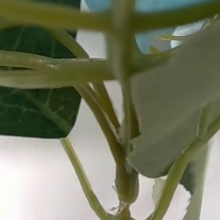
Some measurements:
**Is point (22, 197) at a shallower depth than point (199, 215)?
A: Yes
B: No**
A

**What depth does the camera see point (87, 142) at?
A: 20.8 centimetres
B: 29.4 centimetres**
A

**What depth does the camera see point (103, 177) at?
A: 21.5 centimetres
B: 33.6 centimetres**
A

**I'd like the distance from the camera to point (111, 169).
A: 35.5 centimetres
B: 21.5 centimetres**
B

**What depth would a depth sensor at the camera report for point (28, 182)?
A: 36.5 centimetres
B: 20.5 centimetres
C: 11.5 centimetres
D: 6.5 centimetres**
B

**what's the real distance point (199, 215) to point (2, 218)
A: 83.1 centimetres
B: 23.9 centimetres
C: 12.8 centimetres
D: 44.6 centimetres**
C

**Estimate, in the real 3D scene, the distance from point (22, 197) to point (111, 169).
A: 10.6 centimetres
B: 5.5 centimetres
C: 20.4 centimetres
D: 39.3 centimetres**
B

